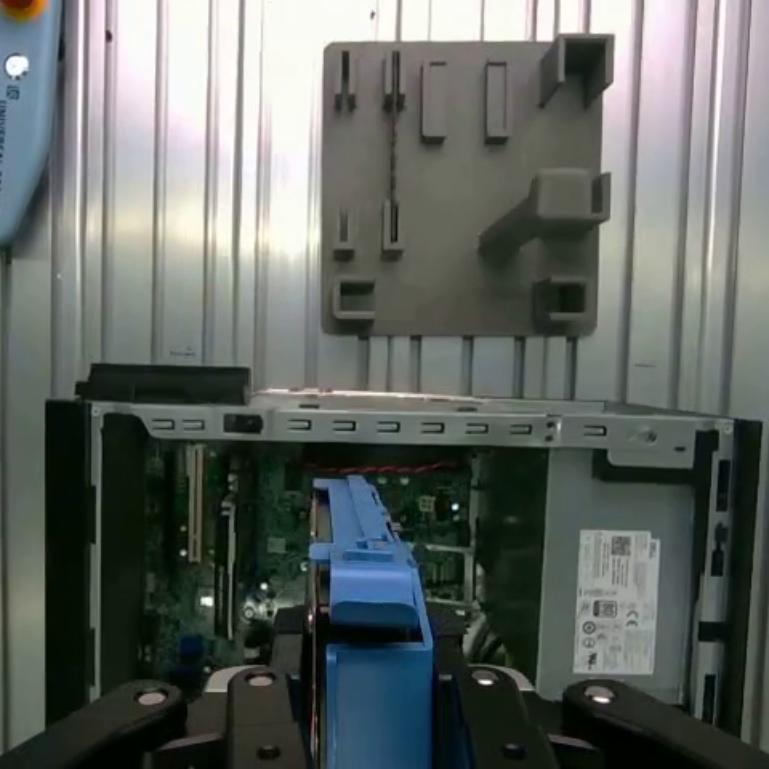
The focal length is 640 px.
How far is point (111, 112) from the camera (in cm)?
48.6
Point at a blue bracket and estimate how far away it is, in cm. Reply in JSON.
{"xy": [378, 672], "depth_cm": 12.5}
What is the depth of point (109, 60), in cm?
48.4
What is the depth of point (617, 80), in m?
0.47
